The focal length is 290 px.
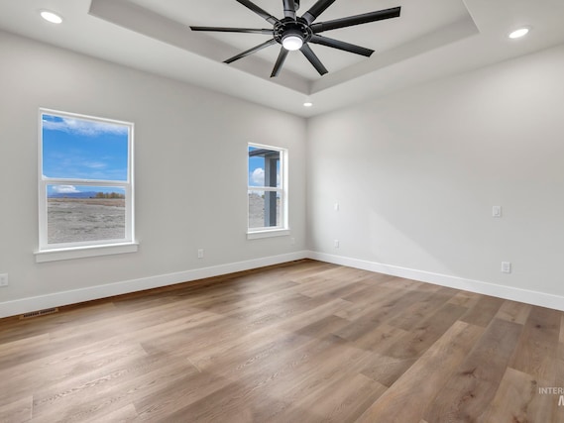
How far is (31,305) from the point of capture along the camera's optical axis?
3.00m

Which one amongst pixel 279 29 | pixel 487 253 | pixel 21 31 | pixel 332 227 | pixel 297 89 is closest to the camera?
pixel 279 29

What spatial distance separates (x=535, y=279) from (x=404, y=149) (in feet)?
7.23

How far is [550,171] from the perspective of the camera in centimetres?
295

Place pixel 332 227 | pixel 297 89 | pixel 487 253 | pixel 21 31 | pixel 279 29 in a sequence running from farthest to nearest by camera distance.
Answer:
pixel 332 227 → pixel 297 89 → pixel 487 253 → pixel 21 31 → pixel 279 29

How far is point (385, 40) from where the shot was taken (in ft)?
10.6

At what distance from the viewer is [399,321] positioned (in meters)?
2.70

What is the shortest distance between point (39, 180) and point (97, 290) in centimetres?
130

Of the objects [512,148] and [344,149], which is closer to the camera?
[512,148]

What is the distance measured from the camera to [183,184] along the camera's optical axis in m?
4.01

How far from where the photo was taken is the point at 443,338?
7.74 feet

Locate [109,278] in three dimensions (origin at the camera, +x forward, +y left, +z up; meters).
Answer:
(3.46, 1.99, -0.78)

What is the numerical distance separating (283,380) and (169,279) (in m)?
2.56

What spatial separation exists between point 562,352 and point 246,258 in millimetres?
3761

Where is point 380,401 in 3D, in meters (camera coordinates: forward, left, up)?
(1.63, -0.56, -1.08)

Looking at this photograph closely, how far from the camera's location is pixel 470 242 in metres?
3.51

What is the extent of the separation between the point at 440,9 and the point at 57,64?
3.85m

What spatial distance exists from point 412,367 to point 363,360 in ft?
1.08

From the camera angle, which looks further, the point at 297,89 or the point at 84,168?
the point at 297,89

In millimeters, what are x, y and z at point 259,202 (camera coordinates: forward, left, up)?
(5090, 388, 155)

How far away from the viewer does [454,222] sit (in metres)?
3.65

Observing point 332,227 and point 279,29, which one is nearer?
point 279,29

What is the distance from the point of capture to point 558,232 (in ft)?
9.53
